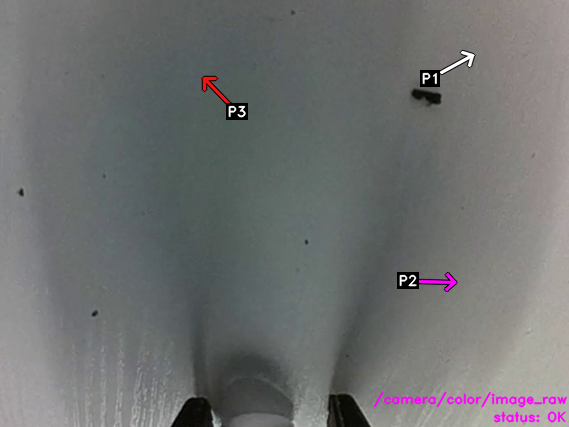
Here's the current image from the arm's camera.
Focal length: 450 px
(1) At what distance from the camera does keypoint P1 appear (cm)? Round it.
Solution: Around 7 cm.
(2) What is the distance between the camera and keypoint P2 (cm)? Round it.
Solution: About 9 cm.
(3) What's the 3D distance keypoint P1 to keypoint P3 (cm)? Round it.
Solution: It's about 5 cm.
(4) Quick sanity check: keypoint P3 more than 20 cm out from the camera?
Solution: No.
